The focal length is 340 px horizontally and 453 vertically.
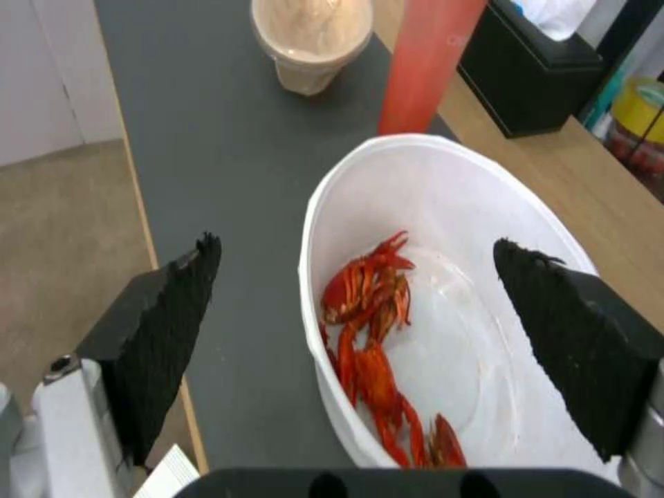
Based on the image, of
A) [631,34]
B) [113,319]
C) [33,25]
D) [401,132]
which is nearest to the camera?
[113,319]

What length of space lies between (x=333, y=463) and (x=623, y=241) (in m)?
0.440

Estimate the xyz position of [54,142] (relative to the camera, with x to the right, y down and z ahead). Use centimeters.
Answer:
(-101.2, -28.8, 121.8)

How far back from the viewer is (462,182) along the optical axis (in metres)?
0.306

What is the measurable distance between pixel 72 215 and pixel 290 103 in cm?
108.8

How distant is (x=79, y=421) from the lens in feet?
0.196

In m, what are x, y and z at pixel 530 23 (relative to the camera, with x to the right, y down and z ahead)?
(0.292, -0.247, 0.488)

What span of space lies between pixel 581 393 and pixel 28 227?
144.3 cm

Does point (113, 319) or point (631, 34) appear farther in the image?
point (631, 34)

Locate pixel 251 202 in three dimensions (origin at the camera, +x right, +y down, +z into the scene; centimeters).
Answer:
(-8.2, -3.5, 34.3)

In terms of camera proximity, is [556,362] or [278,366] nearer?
[556,362]

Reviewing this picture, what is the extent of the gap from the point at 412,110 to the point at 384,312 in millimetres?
177

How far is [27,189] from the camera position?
1.136 m

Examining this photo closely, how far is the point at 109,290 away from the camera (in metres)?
1.036

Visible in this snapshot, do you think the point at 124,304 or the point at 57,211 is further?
the point at 57,211

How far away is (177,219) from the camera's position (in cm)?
32.0

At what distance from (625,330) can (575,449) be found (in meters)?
0.186

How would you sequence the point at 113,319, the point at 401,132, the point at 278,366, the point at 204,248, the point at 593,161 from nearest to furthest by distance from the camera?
1. the point at 113,319
2. the point at 204,248
3. the point at 278,366
4. the point at 401,132
5. the point at 593,161

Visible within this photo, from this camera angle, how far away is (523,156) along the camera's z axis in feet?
1.606

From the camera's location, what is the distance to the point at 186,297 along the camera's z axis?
0.320 feet

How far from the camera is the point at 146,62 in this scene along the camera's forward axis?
0.402 m

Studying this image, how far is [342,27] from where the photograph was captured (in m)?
0.490

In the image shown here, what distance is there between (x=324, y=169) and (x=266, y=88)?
11.8 centimetres
